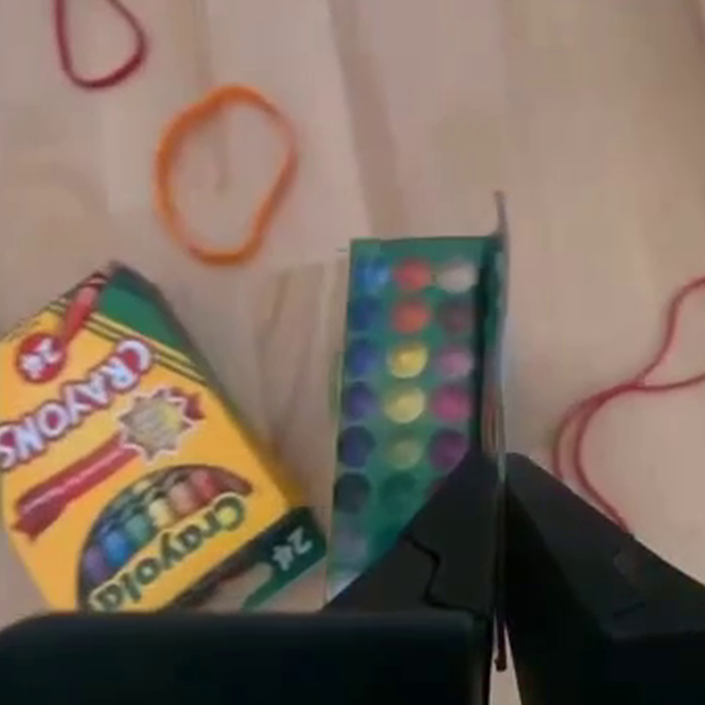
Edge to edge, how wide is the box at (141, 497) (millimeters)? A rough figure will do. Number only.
73

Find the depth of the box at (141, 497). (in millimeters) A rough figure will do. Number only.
195

